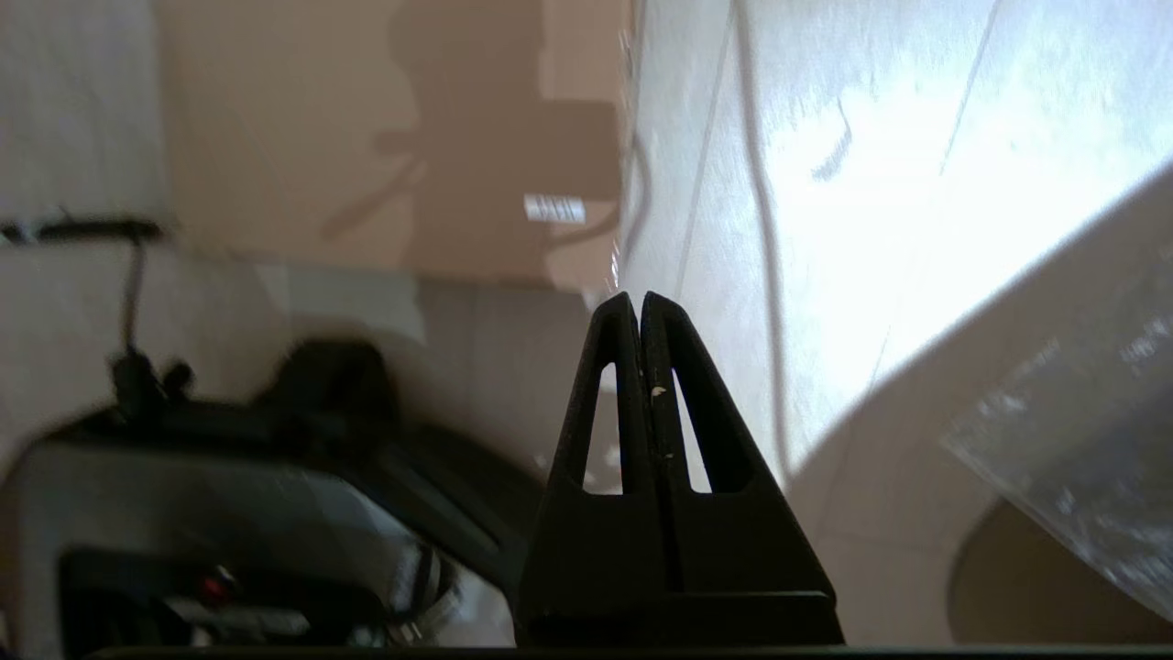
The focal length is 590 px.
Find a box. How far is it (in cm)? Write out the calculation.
Location: (397, 131)
Opposite edges: (168, 145), (619, 145)
Size in pixels = 619 - 168 = 451 px
Physical size ~ 34.2 cm
Distance = focal length * physical size / size in pixels = 590 * 34.2 / 451 = 44.7 cm
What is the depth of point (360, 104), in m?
0.42
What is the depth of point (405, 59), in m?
0.41
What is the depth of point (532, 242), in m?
0.45
